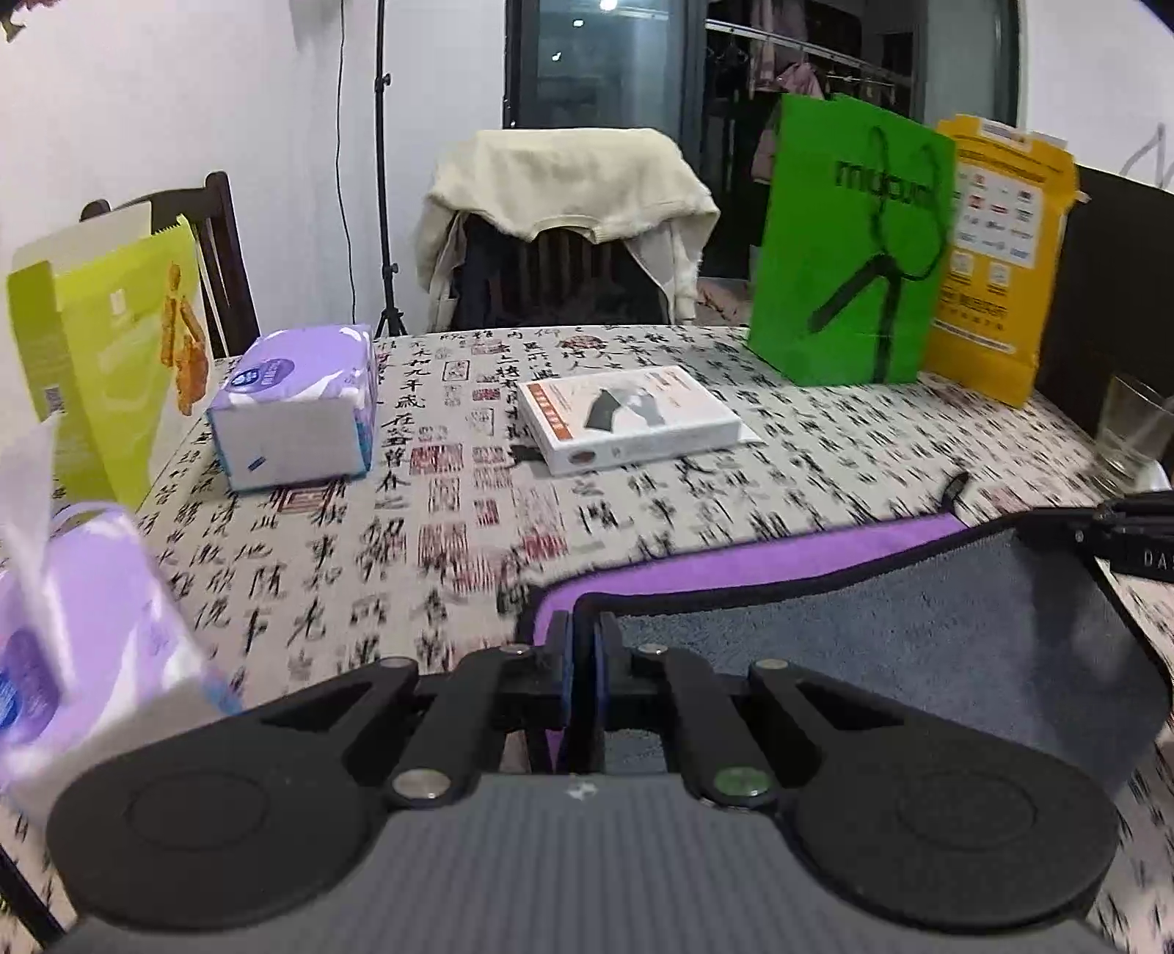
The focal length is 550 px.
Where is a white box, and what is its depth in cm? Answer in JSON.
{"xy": [588, 422], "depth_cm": 34.4}
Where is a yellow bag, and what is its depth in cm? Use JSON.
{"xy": [1000, 296], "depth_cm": 43.3}
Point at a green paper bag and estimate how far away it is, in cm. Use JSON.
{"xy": [862, 190], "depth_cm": 37.4}
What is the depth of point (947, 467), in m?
0.361
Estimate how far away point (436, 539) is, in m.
0.280
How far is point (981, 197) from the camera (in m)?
0.387
